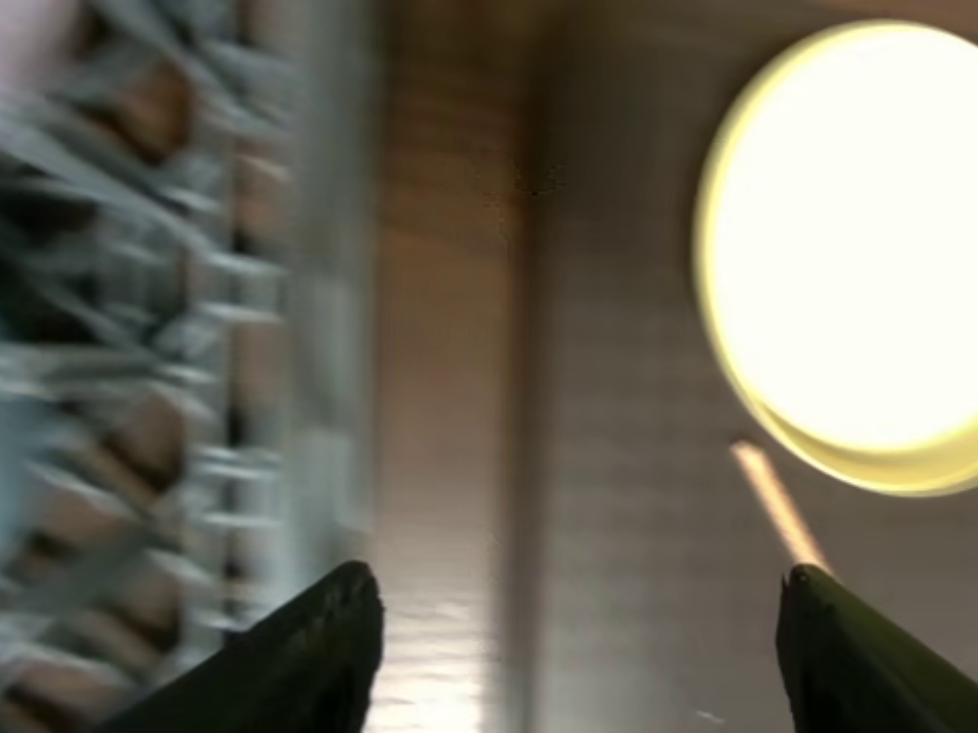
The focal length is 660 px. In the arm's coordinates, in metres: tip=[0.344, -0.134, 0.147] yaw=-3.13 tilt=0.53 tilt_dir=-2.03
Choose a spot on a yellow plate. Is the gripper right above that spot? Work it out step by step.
Yellow plate: at (899, 233)
Where the gripper would land: (460, 462)
Offset right in the image ≈ 0.184 m
Offset up in the image ≈ 0.094 m
Image right, in the arm's axes = (cos(yaw), sin(yaw)) = (cos(-3.13), sin(-3.13)) = (-1.000, -0.012)
Image up, in the arm's axes = (-sin(yaw), cos(yaw)) = (0.012, -1.000)
Move = offset right × image right + offset up × image up = 0.184 × (-1.000, -0.012) + 0.094 × (0.012, -1.000) = (-0.183, -0.096) m
Goal = tip + move = (0.344, -0.134) + (-0.183, -0.096) = (0.161, -0.230) m
Length of the move = √((-0.183)² + (-0.096)²) = 0.207 m
Lined up (within 0.02 m)? 0.207 ≥ 0.02, so no
